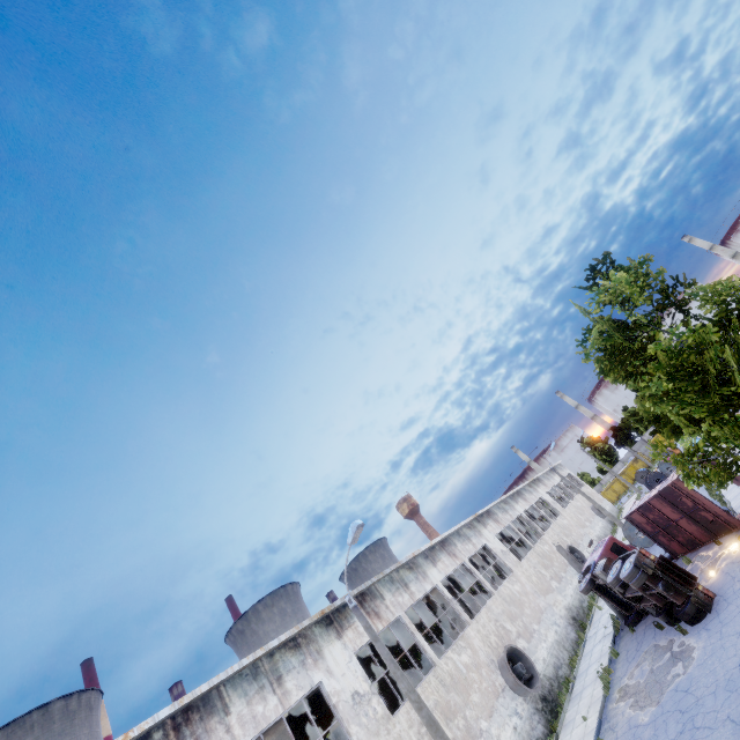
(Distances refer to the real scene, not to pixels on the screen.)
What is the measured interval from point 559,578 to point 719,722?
71.5 feet

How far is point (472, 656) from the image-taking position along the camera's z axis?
1922cm

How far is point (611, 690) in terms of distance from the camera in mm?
16297

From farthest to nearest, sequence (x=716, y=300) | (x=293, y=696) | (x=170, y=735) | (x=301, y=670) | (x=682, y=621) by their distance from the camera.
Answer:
(x=682, y=621), (x=301, y=670), (x=293, y=696), (x=170, y=735), (x=716, y=300)

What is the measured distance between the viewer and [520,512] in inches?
1437

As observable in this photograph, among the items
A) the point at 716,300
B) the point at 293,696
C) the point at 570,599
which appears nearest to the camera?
the point at 716,300

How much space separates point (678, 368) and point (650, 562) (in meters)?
12.2

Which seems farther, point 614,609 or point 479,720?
point 614,609

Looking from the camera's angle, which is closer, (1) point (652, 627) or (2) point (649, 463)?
(1) point (652, 627)

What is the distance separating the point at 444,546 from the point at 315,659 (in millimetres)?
13023

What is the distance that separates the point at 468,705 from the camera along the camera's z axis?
16812mm

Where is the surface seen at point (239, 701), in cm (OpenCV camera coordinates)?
(-448, 1142, 1275)

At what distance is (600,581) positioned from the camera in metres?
20.0

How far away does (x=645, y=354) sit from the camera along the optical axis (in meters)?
9.09

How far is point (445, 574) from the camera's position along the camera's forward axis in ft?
77.0

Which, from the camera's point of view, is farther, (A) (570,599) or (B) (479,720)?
(A) (570,599)

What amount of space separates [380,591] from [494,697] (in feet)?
22.9

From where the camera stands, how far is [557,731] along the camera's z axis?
17.2 m

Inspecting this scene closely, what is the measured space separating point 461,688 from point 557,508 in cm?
3043

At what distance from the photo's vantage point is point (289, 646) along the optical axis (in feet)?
49.4

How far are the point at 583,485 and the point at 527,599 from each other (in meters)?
37.4

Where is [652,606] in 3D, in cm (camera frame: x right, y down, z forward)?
(1339, 1120, 1753)

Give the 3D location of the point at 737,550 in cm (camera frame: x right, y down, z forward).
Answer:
(1636, 806, 1648)
